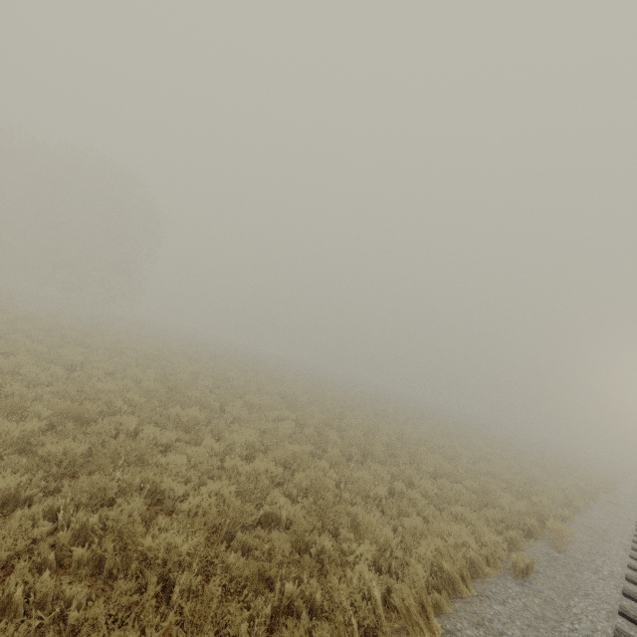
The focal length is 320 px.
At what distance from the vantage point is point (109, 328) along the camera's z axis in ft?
73.7

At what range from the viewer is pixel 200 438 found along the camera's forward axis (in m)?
7.83

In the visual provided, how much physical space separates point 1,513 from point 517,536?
32.3 feet

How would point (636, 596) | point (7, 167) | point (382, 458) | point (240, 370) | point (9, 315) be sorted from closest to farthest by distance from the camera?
point (636, 596)
point (382, 458)
point (9, 315)
point (240, 370)
point (7, 167)

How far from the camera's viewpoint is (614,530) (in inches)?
409

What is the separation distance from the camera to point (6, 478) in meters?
4.23

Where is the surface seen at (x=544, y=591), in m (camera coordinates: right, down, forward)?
(3.87, 4.67, 5.45)

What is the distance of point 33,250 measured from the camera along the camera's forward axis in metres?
34.3

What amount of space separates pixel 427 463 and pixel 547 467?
16592 millimetres

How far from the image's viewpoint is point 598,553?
7973 mm

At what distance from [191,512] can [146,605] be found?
5.83ft

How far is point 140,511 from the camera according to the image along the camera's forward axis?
187 inches

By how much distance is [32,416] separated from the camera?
636 centimetres

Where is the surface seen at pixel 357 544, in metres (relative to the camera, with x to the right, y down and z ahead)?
(0.63, 3.61, 5.08)

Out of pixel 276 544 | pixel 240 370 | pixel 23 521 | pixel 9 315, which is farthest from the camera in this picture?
pixel 240 370

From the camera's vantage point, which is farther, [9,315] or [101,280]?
[101,280]

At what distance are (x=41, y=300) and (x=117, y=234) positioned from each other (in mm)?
10486

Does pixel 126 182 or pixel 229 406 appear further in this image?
pixel 126 182

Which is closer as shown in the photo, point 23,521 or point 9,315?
point 23,521
